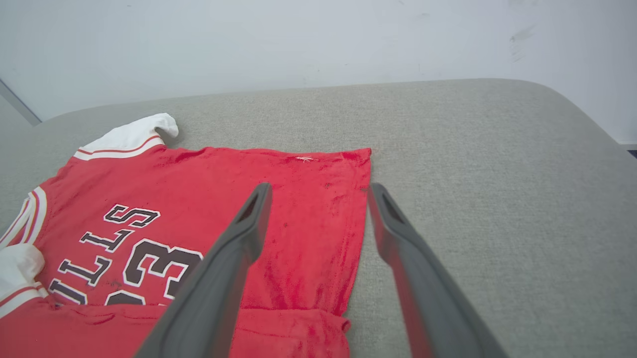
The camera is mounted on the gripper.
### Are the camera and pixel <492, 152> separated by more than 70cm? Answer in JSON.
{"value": false}

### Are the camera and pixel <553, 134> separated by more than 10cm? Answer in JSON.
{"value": true}

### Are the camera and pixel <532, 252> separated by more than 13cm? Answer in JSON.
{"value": true}

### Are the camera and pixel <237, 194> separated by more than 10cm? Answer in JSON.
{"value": true}

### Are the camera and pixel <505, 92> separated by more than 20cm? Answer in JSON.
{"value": true}

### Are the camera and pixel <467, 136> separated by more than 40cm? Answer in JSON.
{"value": false}

